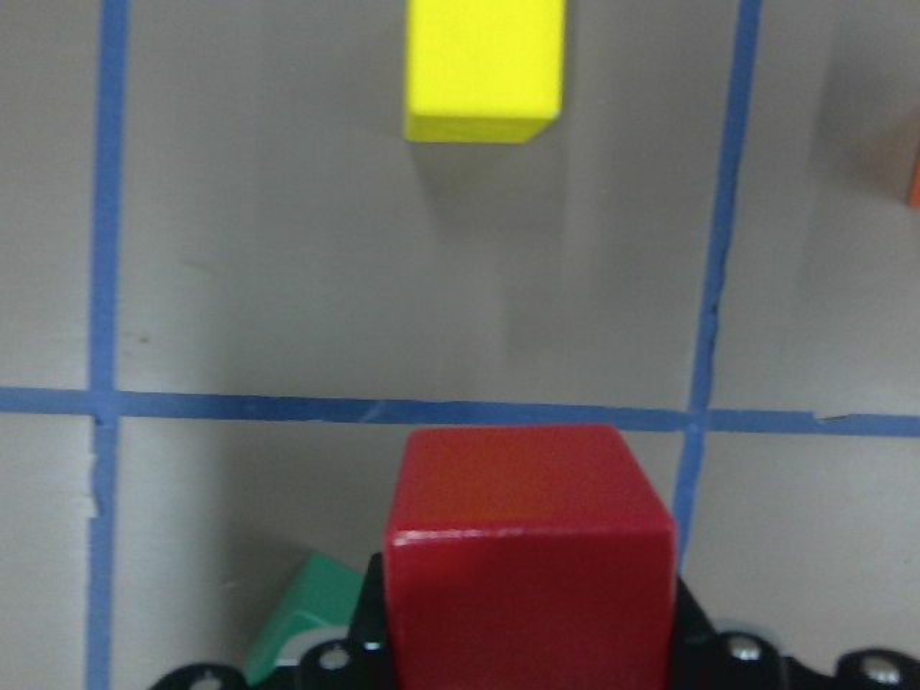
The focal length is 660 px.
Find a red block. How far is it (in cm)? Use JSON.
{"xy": [532, 552], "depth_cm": 11.1}
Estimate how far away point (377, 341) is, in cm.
26.0
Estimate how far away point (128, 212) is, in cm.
24.3
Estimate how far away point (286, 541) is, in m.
0.265
